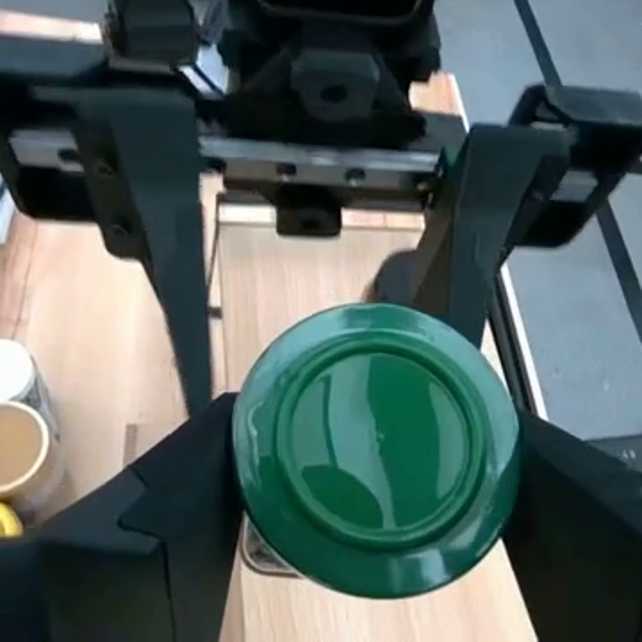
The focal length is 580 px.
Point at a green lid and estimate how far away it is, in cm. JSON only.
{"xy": [377, 419], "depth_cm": 8.7}
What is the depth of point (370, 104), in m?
0.150
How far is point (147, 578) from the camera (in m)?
0.055
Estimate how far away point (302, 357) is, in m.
0.089
